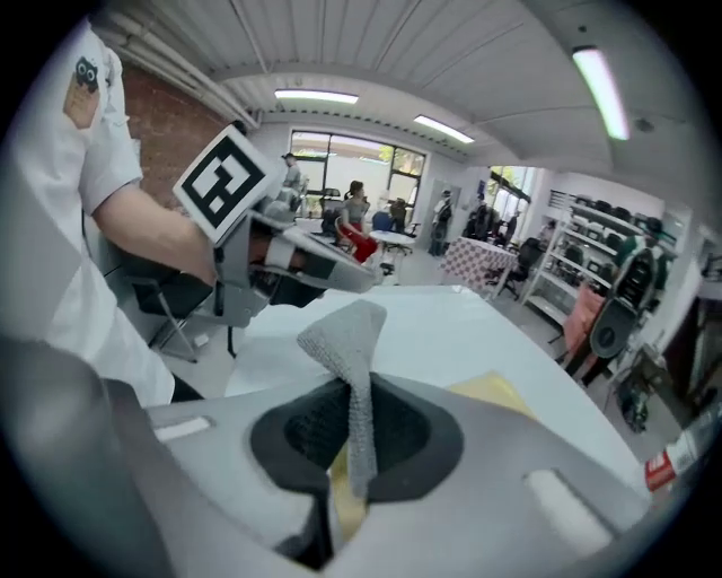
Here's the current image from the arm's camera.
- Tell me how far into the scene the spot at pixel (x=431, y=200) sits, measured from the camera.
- 4.13m
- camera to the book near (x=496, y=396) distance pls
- 0.15m
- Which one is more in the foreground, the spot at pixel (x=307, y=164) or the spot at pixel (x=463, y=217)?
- the spot at pixel (x=307, y=164)
